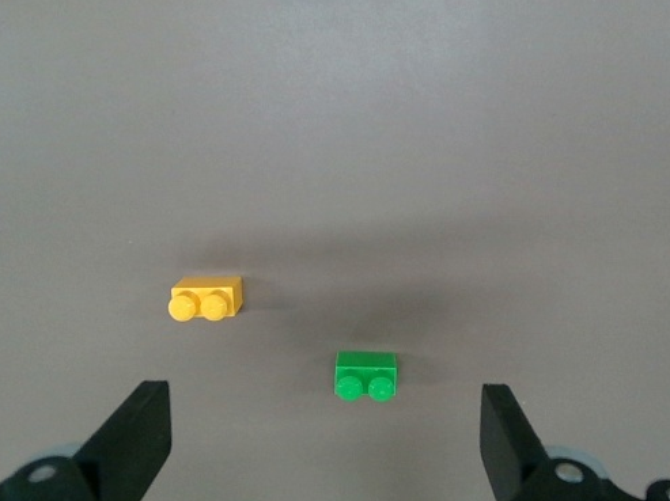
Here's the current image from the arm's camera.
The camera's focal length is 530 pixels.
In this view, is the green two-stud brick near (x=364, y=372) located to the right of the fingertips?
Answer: Yep.
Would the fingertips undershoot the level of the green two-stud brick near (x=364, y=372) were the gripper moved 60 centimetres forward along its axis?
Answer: Nope.
